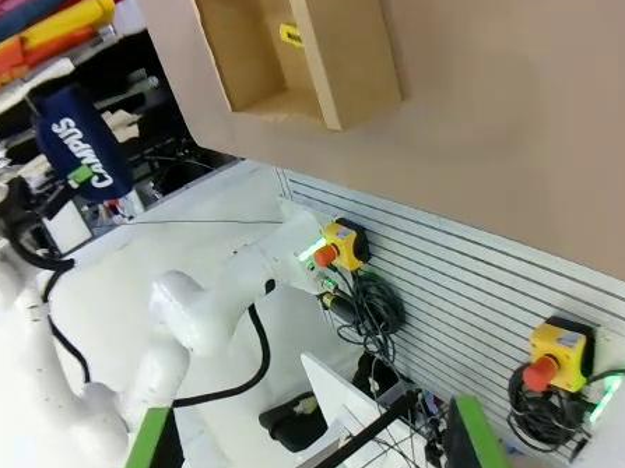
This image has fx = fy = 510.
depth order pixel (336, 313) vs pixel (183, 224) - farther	pixel (183, 224)
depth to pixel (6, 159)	6.1 feet
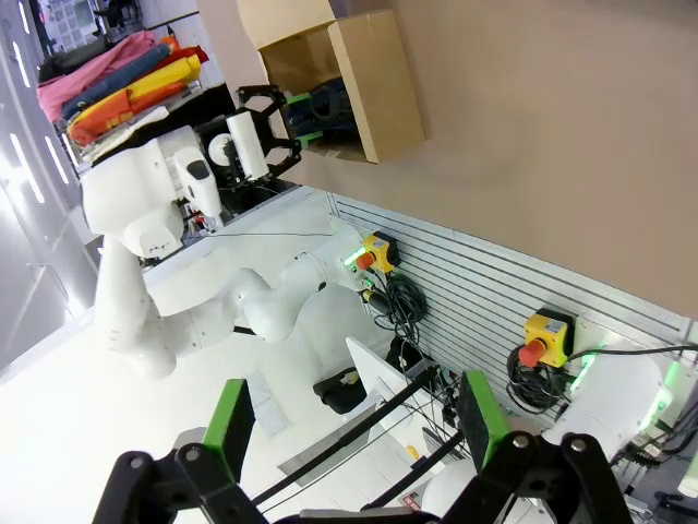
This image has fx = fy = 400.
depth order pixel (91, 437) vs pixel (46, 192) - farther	pixel (46, 192)
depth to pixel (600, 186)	1.0 feet
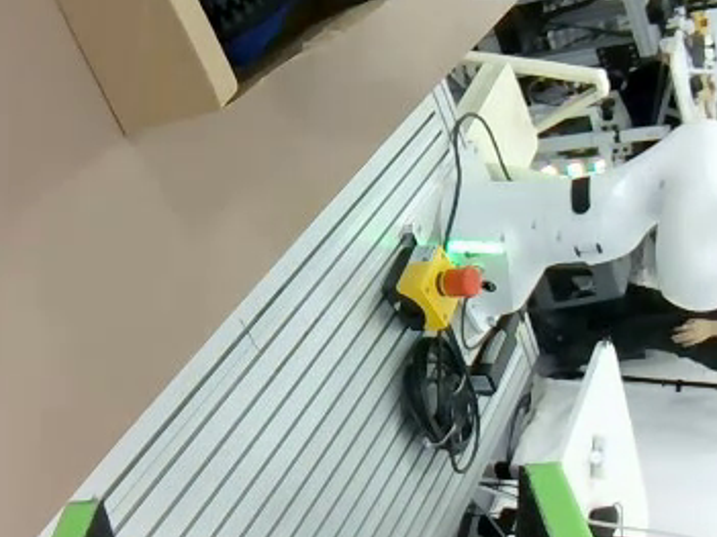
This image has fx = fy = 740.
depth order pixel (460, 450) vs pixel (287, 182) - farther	pixel (460, 450)
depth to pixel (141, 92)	1.3 feet
